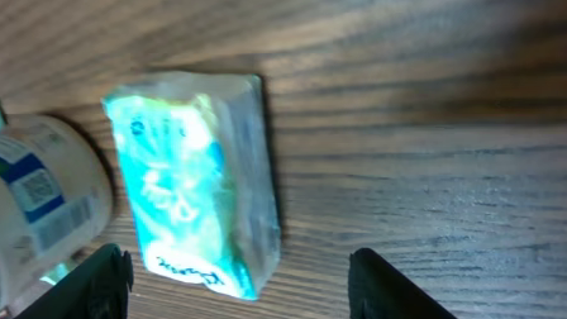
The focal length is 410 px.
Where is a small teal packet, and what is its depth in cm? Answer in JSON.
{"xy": [195, 189], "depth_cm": 12.4}
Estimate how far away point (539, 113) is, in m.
0.10
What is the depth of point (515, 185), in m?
0.11
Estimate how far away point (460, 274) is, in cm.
12.5
